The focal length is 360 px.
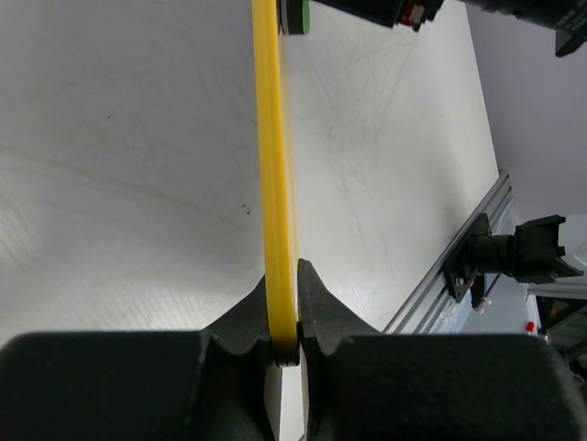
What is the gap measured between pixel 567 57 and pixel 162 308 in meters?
0.806

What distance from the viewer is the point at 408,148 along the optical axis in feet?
1.530

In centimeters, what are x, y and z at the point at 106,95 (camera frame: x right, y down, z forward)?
(-11.6, -8.0, 21.8)

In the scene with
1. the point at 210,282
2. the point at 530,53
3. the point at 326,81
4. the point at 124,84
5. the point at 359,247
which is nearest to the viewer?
the point at 124,84

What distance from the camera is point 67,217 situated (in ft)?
0.660

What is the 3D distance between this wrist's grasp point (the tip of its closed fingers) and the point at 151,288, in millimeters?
126

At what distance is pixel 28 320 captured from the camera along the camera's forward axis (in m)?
0.187

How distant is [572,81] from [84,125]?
814 mm

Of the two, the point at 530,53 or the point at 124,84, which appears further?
the point at 530,53

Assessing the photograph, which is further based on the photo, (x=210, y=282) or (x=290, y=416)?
(x=290, y=416)

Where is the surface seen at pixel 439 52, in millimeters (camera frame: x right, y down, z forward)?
(220, -265, 546)

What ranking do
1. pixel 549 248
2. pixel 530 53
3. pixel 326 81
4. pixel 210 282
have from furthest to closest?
pixel 530 53 > pixel 549 248 > pixel 326 81 > pixel 210 282

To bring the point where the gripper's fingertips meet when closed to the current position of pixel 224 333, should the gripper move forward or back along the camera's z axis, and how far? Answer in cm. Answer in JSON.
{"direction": "back", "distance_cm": 7.3}

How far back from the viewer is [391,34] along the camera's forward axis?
445 mm

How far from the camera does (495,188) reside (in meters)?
0.732

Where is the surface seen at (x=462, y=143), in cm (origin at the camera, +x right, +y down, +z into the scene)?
(27.7, -13.7, 59.6)

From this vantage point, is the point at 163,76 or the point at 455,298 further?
the point at 455,298

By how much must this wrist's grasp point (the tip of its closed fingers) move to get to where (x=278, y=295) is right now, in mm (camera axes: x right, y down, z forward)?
(-2, -2, -72)

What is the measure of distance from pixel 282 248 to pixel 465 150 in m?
0.617

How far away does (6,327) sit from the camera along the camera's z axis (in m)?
0.181

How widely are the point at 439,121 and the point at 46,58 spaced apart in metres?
0.493

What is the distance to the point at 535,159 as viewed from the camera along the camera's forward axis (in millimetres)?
757

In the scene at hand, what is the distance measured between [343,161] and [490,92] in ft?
1.855

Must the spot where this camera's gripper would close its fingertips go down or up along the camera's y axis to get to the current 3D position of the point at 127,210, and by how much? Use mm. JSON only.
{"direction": "up", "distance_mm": 27}

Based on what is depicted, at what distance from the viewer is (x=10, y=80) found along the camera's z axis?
18.6 centimetres

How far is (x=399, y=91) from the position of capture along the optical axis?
454 millimetres

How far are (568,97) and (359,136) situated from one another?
0.554 meters
